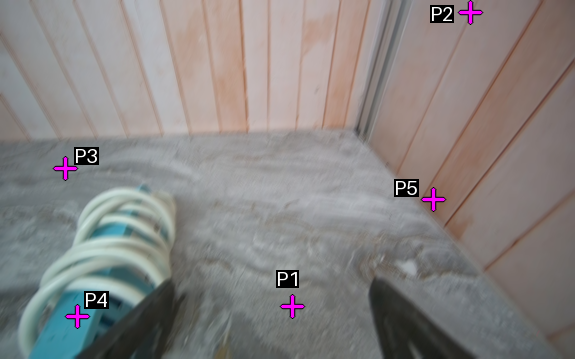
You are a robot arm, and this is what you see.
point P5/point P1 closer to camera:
point P1
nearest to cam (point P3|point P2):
point P2
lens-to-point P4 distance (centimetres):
11.7
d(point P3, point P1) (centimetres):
43.6
